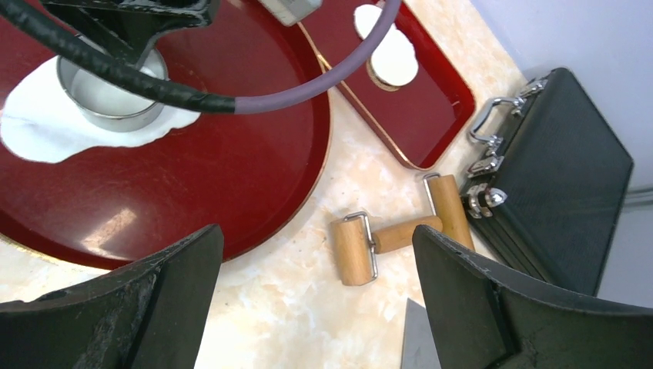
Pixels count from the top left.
Which is nearer the fingertip pads, the small double wooden roller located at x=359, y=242 or the black case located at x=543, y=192? Answer in a sentence. Comparing distances from the fingertips to the small double wooden roller and to the black case, the shorter one belongs to the small double wooden roller.
The round red plate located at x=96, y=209 closer than 15 in to the fingertips? Yes
